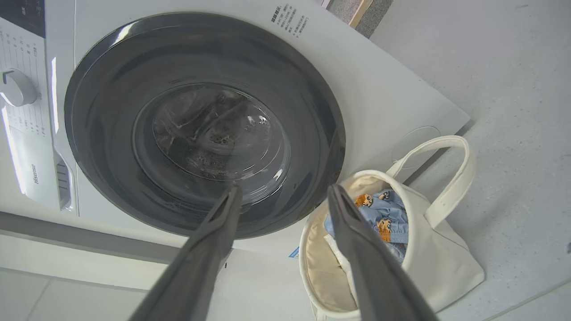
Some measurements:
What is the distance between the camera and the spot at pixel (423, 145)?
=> 381mm
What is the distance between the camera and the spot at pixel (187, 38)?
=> 298mm
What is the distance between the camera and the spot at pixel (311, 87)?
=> 338mm
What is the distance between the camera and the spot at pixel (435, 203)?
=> 320mm
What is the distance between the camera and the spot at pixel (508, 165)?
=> 401mm
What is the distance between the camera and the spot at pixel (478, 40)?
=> 541mm
